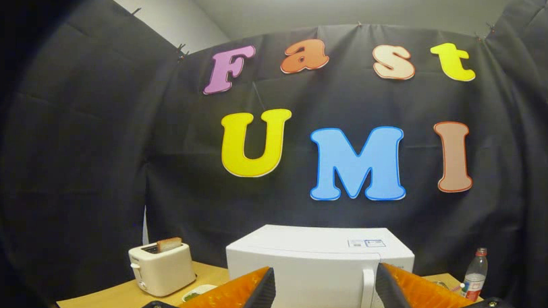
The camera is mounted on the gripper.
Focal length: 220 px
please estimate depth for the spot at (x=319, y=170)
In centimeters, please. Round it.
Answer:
Its depth is about 75 cm.
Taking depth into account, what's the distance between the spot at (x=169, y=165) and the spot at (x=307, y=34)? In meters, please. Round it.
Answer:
It comes to 0.98 m.
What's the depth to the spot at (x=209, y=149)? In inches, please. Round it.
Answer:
It's roughly 37 in from the lens.
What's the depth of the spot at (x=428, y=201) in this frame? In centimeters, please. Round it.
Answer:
Depth: 58 cm.
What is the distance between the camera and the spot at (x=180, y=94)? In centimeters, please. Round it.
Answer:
Depth: 109 cm.
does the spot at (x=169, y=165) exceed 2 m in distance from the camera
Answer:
No.
